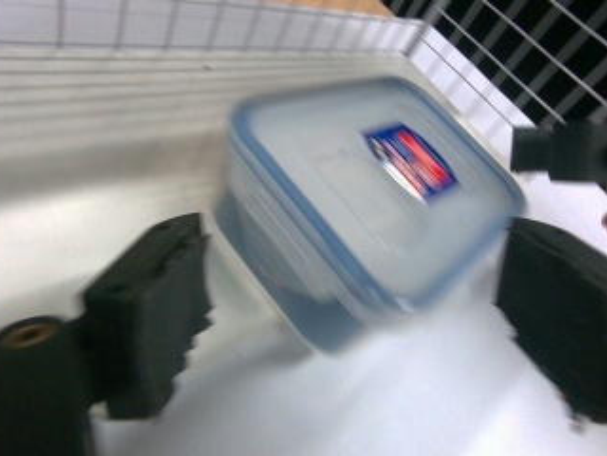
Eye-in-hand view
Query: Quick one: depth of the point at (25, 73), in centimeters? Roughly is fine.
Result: Roughly 17 centimeters
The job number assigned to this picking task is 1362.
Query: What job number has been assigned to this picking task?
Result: The job number is 1362.
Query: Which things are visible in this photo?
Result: A lidded plastic container with a label, a pale surface, wire mesh and dark gripper parts are visible.
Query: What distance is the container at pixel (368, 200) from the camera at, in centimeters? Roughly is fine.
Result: Roughly 14 centimeters
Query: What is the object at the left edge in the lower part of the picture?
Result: Part of the dark gripper.
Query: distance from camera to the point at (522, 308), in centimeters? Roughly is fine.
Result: Roughly 9 centimeters
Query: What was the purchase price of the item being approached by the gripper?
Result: The photo cannot show that.
